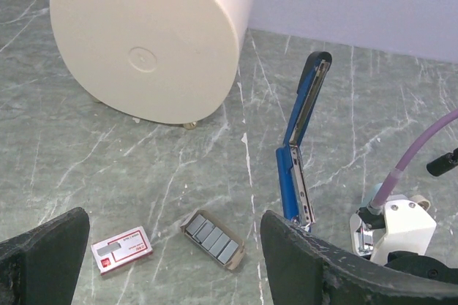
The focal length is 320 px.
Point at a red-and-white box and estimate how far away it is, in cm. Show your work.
Pixel: (124, 248)
Endpoints: (96, 260), (147, 237)
Apparent size = √((147 − 96)² + (260 − 237)²) = 56 px
Real size ≈ 6.7 cm
Depth = focal length × real size / apparent size = 320 × 6.7 / 56 = 38.3 cm
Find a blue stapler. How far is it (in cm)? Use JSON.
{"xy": [293, 189], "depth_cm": 47.0}
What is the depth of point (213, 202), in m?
0.46
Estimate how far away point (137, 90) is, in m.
0.43
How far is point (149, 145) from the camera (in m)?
0.48
